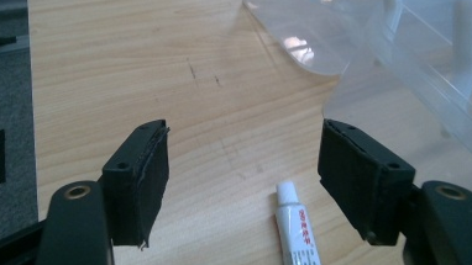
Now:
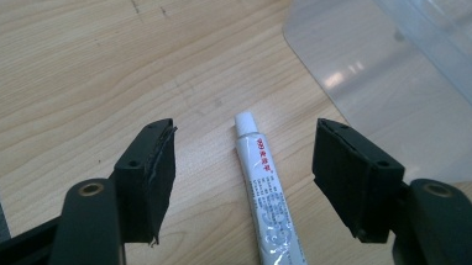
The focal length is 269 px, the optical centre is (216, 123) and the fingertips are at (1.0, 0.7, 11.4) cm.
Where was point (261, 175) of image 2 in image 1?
[301, 247]
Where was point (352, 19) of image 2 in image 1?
[394, 110]
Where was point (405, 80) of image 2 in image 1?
[440, 173]
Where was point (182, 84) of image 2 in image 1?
[227, 146]
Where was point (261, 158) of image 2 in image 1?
[302, 230]
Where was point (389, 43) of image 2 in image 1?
[427, 134]
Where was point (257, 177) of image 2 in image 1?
[297, 249]
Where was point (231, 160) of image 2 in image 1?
[269, 227]
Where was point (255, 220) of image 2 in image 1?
out of view
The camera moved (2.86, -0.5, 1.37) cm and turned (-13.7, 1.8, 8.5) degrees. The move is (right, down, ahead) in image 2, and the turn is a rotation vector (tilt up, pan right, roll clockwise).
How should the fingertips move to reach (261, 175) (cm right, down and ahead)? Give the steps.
Same point in image 1: (301, 247)
Lens distortion: small
Corrected for the turn = (301, 247) rotated by (13.7, -1.8, -8.5) degrees = (298, 163)
Parallax in x = 298 - 261 = 37 px
Pixels from centre = 298 - 216 = 82 px
Depth = (focal length * move right - pixels from centre * move ahead) / parallax = (269 * 2.86 - 82 * 1.37) / 37 = (769.34 - 112.34) / 37 = 657 / 37 = 17.8 cm
Right of the camera = (x - centre x) * depth / focal length = (261 - 216) * 17.8 / 269 = 3.0 cm
Down from the camera = (y - centre y) * depth / focal length = (175 - 123) * 17.8 / 269 = 3.4 cm
From the fingertips = (right, down, depth) - fingertips = (3.0, 3.4, 17.8) - (1.0, 0.7, 11.4) = (2.0, 2.7, 6.4) cm
Would the fingertips close on that exact spot? no
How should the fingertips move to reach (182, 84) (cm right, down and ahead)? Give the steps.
Same point in image 1: (227, 146)
Lens distortion: small
Corrected for the turn = (227, 146) rotated by (13.7, -1.8, -8.5) degrees = (217, 80)
Parallax in x = 217 - 182 = 35 px
Pixels from centre = 217 - 216 = 1 px
Depth = (focal length * move right - pixels from centre * move ahead) / parallax = (269 * 2.86 - 1 * 1.37) / 35 = (769.34 - 1.37) / 35 = 767.97 / 35 = 21.9 cm
Right of the camera = (x - centre x) * depth / focal length = (182 - 216) * 21.9 / 269 = -2.8 cm
Down from the camera = (y - centre y) * depth / focal length = (84 - 123) * 21.9 / 269 = -3.2 cm
From the fingertips = (right, down, depth) - fingertips = (-2.8, -3.2, 21.9) - (1.0, 0.7, 11.4) = (-3.8, -3.9, 10.5) cm
Would the fingertips close on that exact spot? no
